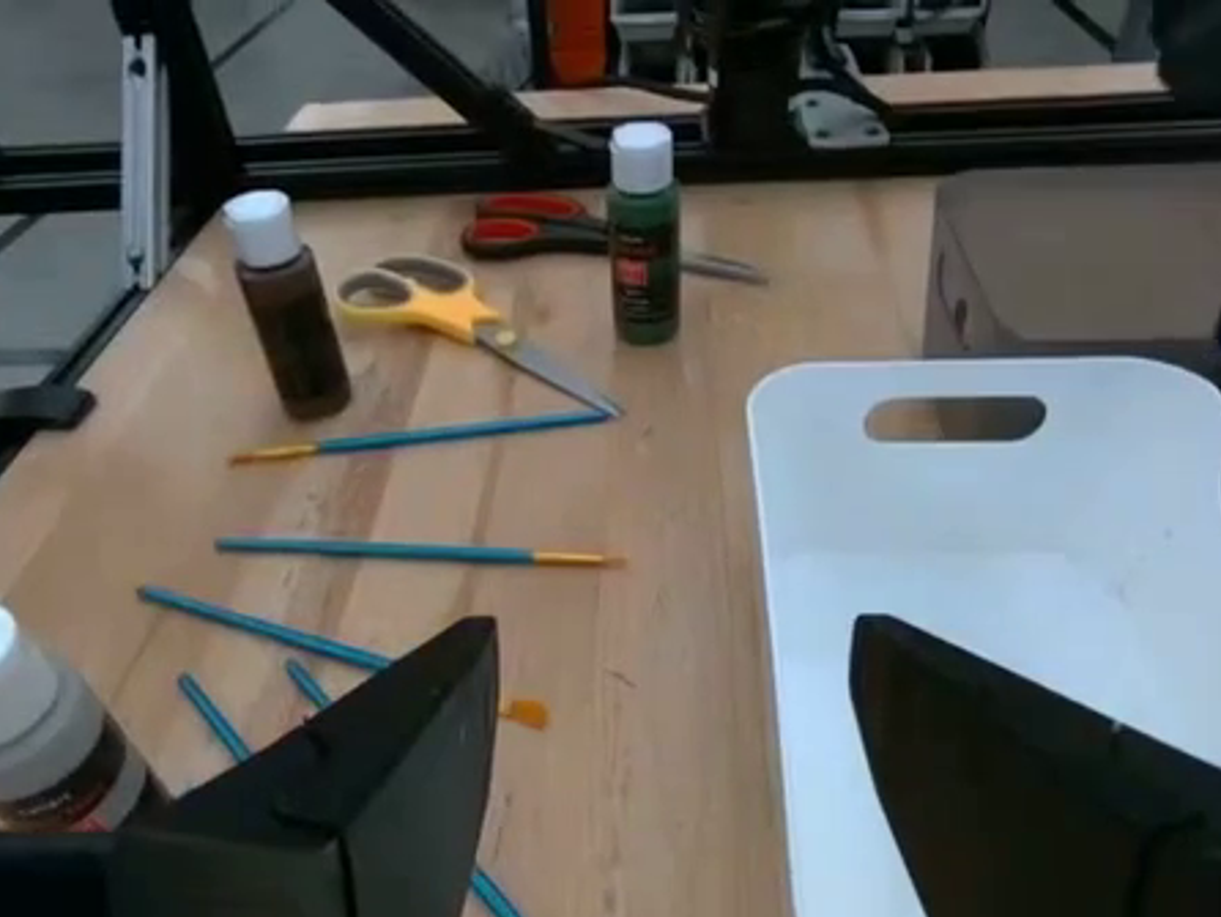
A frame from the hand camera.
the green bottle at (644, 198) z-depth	39 cm
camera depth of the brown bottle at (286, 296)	37 cm
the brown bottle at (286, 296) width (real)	3 cm
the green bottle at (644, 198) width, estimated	3 cm
